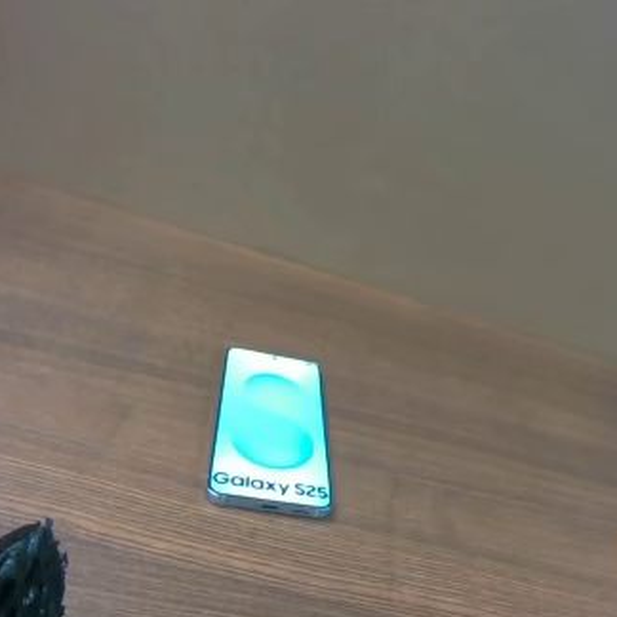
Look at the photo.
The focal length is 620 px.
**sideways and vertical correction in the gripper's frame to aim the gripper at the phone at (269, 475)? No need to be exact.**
0.05 m left / 0.14 m down.

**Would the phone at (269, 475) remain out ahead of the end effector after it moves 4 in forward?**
Yes.

